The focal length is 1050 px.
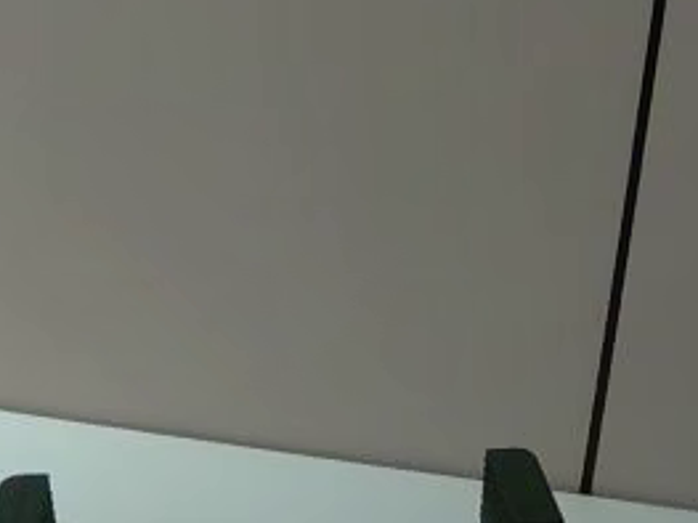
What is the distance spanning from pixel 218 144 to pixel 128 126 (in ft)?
0.12

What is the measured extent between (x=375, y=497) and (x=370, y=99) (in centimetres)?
16.5

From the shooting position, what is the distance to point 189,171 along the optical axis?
42.0cm

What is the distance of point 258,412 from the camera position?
0.46 meters

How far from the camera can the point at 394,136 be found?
0.40 m

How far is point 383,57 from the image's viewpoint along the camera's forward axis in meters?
0.39

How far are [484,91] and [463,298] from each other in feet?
0.28

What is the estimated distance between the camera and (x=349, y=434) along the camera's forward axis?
46.0cm

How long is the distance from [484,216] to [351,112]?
6.5 centimetres

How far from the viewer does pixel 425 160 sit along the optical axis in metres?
0.40

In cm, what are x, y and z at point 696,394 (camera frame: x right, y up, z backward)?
(13.5, -5.1, -42.8)

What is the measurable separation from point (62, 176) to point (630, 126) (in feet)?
0.74

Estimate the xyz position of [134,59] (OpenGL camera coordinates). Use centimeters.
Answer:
(-8.5, 8.0, -40.4)

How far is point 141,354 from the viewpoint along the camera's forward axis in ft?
1.51

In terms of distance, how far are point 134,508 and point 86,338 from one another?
0.08 m

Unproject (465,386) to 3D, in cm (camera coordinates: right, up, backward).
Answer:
(4.7, -5.1, -44.3)

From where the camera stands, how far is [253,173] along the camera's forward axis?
417 millimetres

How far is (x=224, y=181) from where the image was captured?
0.42m
